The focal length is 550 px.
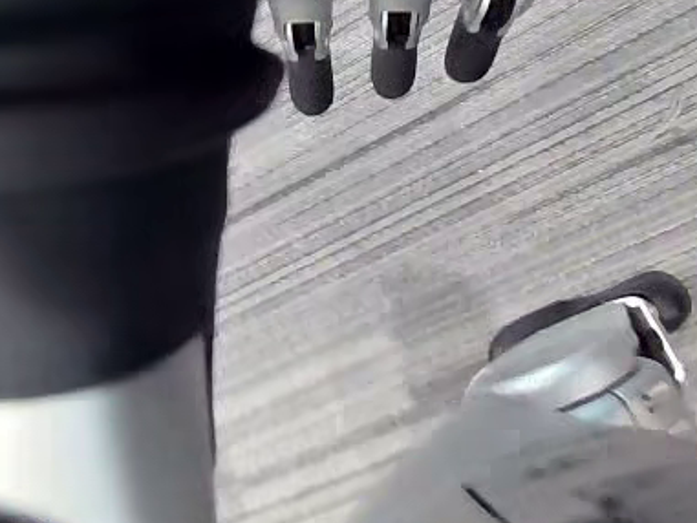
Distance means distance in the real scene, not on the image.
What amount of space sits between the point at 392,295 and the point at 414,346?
2.27 inches

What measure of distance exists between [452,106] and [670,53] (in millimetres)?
211

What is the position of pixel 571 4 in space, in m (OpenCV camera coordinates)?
(0.231, -0.267, 0.567)

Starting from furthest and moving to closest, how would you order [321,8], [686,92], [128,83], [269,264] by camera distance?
[269,264]
[686,92]
[321,8]
[128,83]

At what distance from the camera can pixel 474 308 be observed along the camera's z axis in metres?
0.581

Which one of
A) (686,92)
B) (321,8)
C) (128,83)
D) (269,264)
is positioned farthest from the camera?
(269,264)

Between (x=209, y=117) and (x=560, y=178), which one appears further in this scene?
(x=560, y=178)

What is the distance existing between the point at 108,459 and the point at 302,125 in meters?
0.613

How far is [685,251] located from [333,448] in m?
0.399

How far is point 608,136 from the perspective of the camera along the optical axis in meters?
0.552

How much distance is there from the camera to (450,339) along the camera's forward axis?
586mm

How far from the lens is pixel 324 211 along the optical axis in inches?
24.87

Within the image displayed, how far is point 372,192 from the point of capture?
0.617m

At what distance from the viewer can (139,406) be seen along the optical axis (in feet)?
0.204

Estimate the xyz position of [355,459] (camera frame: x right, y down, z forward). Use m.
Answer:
(0.007, 0.207, 0.610)

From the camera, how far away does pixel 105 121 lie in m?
0.048

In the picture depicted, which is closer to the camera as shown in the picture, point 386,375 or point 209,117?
point 209,117

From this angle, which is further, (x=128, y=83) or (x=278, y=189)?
(x=278, y=189)

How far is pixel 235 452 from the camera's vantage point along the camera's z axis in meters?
0.651

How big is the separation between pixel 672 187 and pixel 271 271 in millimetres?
418

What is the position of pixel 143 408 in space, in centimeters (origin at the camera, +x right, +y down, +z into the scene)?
(-2.3, 1.6, 6.2)

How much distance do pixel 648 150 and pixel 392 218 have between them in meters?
0.257

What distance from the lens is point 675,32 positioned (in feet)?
1.768
